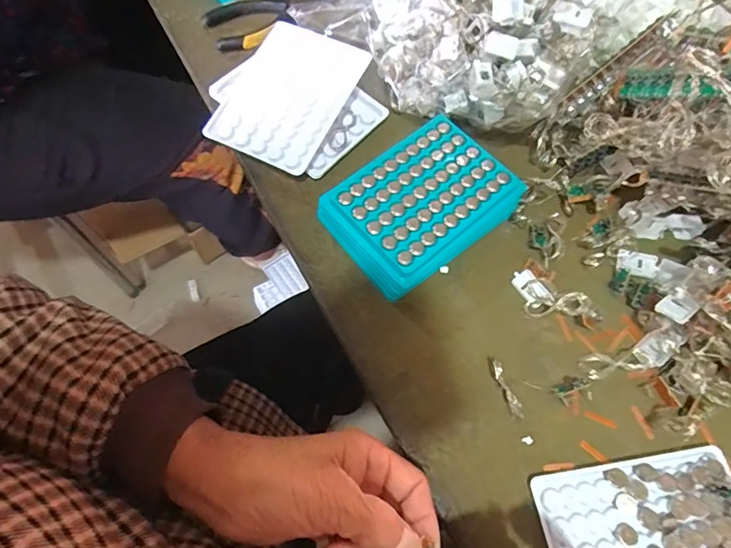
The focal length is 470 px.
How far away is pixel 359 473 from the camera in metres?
0.266

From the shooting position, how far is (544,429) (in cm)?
31.8

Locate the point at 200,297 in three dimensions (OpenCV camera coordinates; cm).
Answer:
(-38.2, 5.2, 107.3)

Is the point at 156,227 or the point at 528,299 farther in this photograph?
the point at 156,227

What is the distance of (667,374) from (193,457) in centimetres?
31.2

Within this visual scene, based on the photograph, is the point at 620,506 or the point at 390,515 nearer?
the point at 390,515

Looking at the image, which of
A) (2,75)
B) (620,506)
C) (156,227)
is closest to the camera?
(620,506)

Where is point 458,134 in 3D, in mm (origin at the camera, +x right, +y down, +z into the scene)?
(73, -111, 373)

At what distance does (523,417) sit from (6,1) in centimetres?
64.0

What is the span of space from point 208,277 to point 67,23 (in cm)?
61.0

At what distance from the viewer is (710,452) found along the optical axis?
1.033 feet

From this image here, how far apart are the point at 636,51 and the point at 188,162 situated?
1.727 ft

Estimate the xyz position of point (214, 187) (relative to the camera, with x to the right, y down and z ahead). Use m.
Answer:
(-0.227, -0.131, 0.694)

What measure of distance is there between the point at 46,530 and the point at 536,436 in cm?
27.7

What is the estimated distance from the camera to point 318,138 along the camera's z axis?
14.88 inches

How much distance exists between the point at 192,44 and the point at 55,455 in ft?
1.185

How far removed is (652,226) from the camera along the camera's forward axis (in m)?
0.380

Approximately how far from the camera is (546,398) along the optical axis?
327 millimetres

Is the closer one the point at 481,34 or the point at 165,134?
the point at 481,34

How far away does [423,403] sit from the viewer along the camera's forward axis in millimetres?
319

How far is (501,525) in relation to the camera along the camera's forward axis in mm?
296

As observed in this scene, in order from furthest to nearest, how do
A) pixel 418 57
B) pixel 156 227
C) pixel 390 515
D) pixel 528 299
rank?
pixel 156 227 > pixel 418 57 > pixel 528 299 > pixel 390 515

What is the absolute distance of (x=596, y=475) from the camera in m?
0.307
